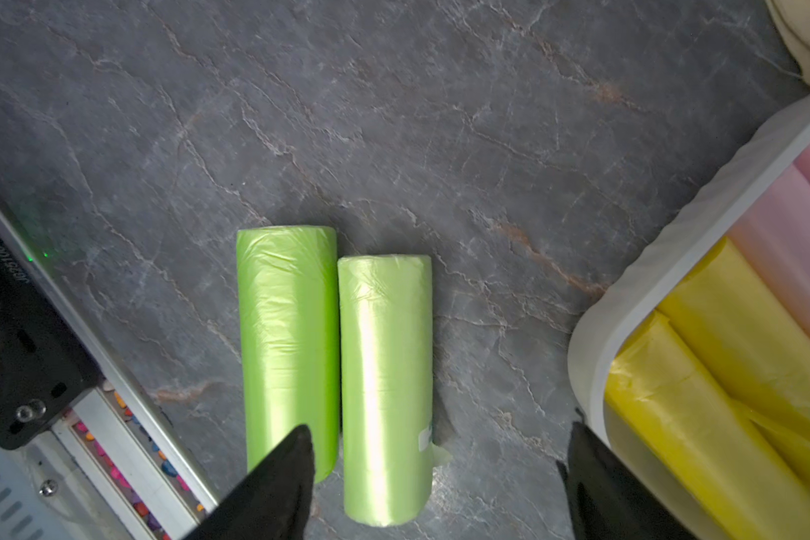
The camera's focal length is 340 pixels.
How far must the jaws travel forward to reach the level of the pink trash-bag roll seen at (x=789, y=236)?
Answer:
8.9cm
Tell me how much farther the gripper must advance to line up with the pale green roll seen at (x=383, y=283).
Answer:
8.1cm
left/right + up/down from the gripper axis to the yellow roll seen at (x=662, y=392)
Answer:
right: 10.9cm / down: 4.0cm
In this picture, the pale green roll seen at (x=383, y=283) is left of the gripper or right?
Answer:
left
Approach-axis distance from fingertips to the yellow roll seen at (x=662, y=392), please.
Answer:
5.7cm
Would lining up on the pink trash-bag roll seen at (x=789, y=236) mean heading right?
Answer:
yep
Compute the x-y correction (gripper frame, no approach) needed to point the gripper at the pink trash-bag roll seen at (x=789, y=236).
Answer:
right: 17.1cm / up: 2.3cm
